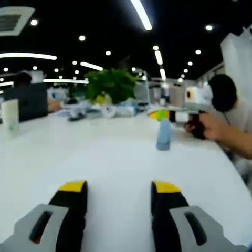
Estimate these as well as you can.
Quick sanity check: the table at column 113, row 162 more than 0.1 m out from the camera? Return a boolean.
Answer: True
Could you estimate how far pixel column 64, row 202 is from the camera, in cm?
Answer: 5.5
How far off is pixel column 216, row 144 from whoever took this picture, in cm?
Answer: 23.1
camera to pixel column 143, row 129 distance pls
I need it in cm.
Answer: 36.0
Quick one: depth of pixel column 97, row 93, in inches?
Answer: 22.9
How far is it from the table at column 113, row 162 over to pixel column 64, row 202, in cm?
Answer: 12.0
